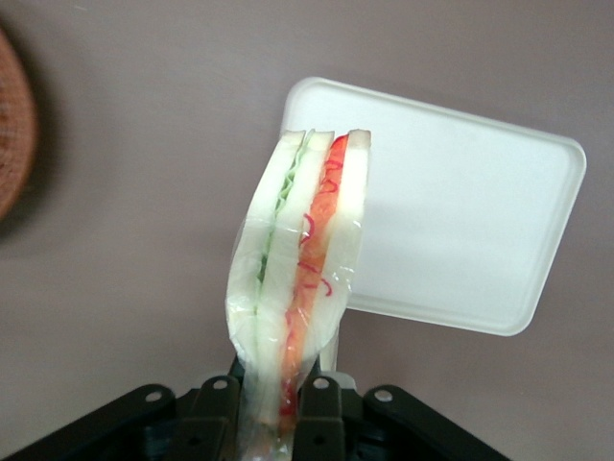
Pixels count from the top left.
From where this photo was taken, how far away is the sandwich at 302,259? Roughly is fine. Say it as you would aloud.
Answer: six inches
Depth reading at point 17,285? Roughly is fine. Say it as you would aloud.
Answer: eighteen inches
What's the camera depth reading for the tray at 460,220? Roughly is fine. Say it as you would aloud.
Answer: nineteen inches
